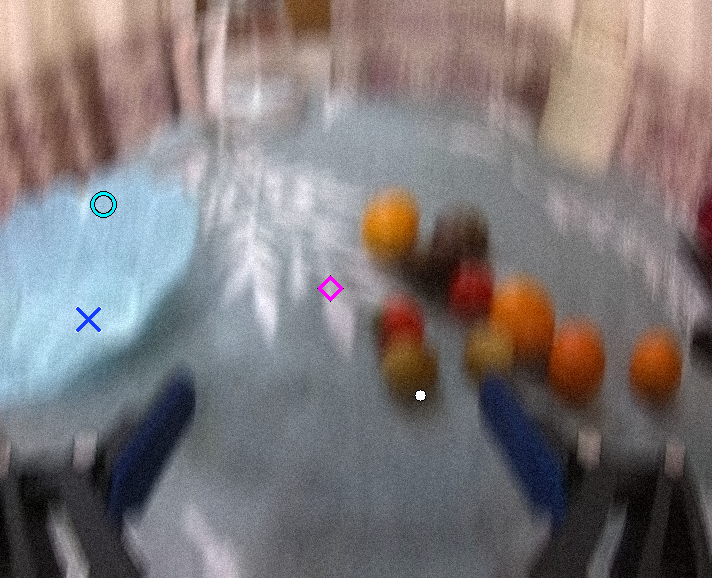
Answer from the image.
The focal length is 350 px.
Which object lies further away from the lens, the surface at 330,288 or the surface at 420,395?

The farther one is the surface at 330,288.

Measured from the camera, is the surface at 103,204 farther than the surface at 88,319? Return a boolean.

True

